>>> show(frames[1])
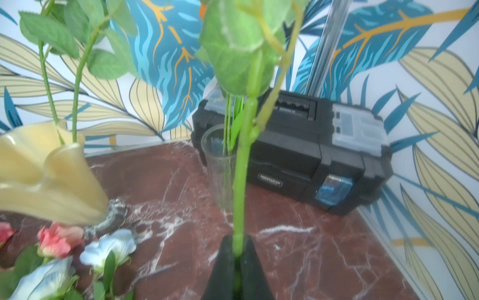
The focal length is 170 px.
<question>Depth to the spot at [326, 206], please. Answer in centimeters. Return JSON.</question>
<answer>{"estimate_cm": 39.5}</answer>
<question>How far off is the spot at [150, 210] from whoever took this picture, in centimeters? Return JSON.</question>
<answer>{"estimate_cm": 42.1}</answer>
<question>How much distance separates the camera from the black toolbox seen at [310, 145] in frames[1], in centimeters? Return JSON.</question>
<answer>{"estimate_cm": 31.8}</answer>
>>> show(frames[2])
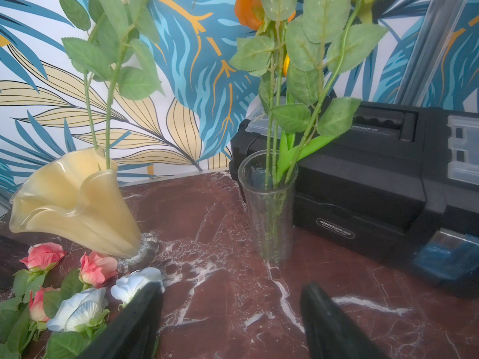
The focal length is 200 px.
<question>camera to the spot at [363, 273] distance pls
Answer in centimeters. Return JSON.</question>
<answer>{"estimate_cm": 35.8}</answer>
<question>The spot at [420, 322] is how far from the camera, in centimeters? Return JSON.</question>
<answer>{"estimate_cm": 30.8}</answer>
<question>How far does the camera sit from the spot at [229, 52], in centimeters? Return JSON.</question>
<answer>{"estimate_cm": 42.5}</answer>
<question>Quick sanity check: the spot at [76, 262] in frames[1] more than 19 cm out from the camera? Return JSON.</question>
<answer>{"estimate": true}</answer>
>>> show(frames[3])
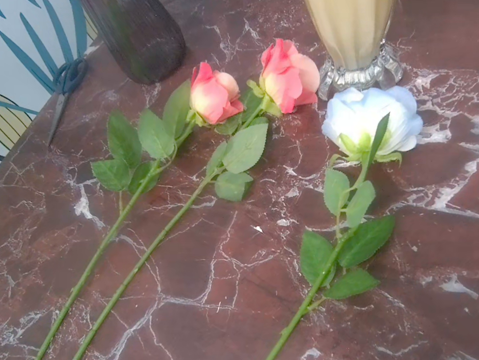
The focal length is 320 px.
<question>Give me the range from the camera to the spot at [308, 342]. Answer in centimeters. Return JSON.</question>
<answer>{"estimate_cm": 25.4}</answer>
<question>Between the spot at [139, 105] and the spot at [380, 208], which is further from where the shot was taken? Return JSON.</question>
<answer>{"estimate": "spot at [139, 105]"}</answer>
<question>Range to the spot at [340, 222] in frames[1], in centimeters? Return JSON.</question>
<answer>{"estimate_cm": 40.3}</answer>
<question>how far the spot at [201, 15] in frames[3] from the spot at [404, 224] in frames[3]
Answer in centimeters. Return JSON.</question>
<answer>{"estimate_cm": 45.5}</answer>
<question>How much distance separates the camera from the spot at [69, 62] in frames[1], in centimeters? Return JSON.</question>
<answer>{"estimate_cm": 39.8}</answer>
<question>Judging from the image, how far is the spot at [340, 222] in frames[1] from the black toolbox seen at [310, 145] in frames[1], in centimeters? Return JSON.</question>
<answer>{"estimate_cm": 22.1}</answer>
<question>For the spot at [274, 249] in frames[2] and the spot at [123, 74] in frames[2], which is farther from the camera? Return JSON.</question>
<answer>{"estimate": "spot at [274, 249] in frames[2]"}</answer>
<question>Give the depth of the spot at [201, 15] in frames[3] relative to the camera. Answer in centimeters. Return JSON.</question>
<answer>{"estimate_cm": 56.7}</answer>
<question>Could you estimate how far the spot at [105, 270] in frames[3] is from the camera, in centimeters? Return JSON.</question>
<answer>{"estimate_cm": 38.0}</answer>
